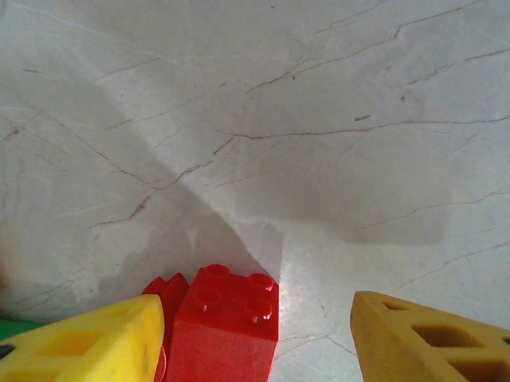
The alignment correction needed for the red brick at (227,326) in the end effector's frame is 0.9cm to the left and 0.4cm down.
